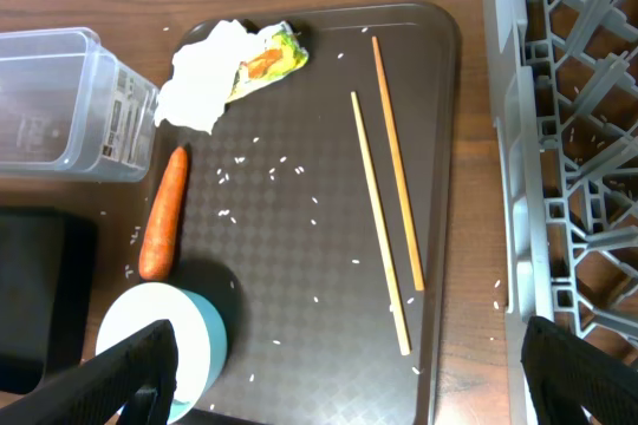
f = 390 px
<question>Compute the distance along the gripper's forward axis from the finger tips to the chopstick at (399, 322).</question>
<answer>Close to 0.183 m.</answer>
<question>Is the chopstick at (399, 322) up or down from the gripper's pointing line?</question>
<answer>It's down in the gripper's frame.</answer>
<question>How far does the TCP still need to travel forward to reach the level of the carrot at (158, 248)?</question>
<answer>0.247 m from the fingertips.</answer>
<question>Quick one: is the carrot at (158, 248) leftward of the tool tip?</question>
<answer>yep</answer>
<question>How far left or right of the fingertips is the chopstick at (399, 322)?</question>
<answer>For the chopstick at (399, 322): 0.038 m right.</answer>
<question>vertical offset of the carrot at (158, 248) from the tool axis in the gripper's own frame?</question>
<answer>The gripper should go 0.116 m down.</answer>
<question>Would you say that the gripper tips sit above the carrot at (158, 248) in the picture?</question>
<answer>Nope.</answer>
